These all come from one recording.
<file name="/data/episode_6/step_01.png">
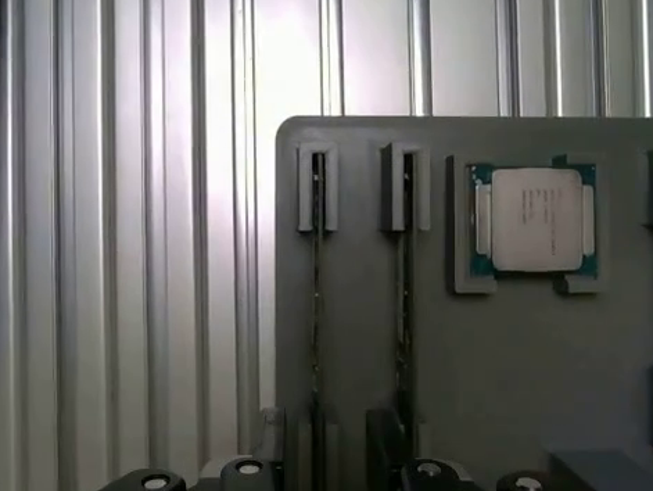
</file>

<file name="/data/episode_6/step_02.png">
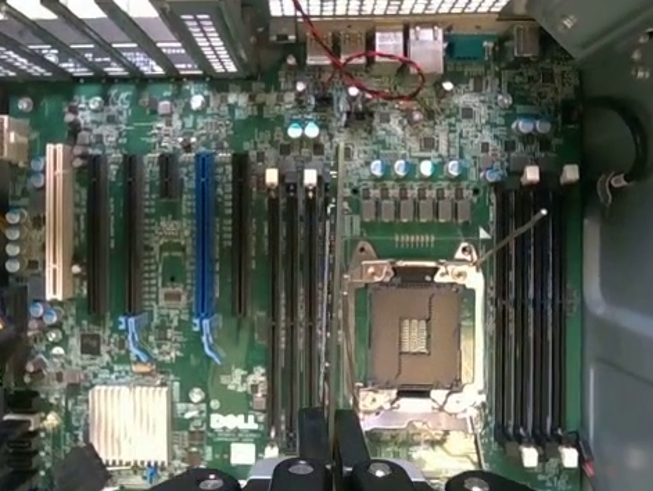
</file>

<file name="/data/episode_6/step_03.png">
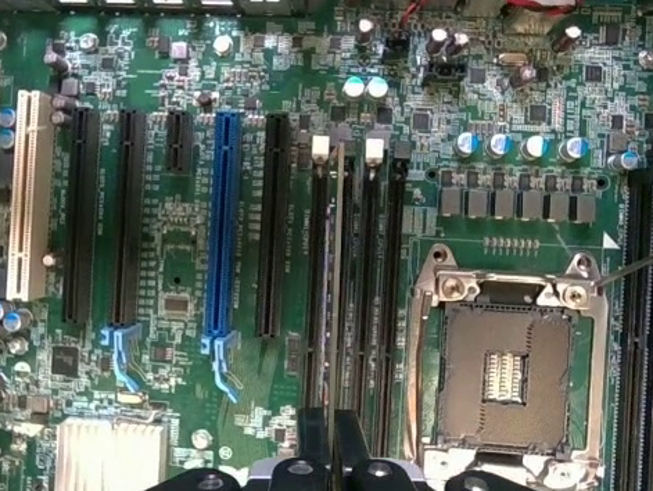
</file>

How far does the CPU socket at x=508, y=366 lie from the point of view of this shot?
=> 0.226 m
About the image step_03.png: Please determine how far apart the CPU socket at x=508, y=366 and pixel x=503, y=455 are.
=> 0.036 m
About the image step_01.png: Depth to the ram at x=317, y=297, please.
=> 0.235 m
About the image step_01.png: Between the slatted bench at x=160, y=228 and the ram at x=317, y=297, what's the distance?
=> 0.075 m
